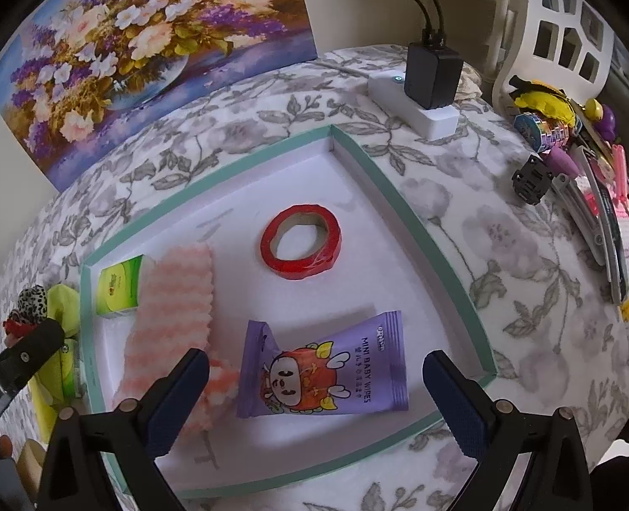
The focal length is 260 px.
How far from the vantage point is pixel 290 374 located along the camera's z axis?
0.121 m

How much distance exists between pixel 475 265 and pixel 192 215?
243mm

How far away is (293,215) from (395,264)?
8.0cm

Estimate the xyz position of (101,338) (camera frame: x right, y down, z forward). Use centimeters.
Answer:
(-20.6, 7.5, 17.5)

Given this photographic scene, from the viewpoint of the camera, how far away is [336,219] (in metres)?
0.176

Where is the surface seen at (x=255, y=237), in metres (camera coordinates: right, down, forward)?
(-0.046, -0.015, 0.197)

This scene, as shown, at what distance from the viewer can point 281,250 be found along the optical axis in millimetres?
189

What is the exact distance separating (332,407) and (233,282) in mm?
112

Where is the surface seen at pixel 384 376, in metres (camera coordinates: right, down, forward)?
(0.038, 0.064, 0.122)

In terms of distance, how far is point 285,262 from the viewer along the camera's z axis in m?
0.167

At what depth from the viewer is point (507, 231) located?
0.173 meters

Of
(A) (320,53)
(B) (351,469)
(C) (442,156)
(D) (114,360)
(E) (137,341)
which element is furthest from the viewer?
(A) (320,53)

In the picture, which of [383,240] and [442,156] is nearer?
[383,240]

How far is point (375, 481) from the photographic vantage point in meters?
0.113

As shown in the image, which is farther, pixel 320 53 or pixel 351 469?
pixel 320 53

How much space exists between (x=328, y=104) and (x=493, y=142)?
197mm

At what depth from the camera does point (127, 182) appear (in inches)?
10.21

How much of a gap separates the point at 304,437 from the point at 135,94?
50.5cm

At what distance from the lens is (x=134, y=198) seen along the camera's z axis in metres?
0.254

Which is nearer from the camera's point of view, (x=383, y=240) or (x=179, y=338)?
(x=179, y=338)

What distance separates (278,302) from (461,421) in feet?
0.440

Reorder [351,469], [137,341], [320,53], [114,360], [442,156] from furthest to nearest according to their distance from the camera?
[320,53]
[442,156]
[114,360]
[137,341]
[351,469]

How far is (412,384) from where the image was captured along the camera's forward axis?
5.40 inches
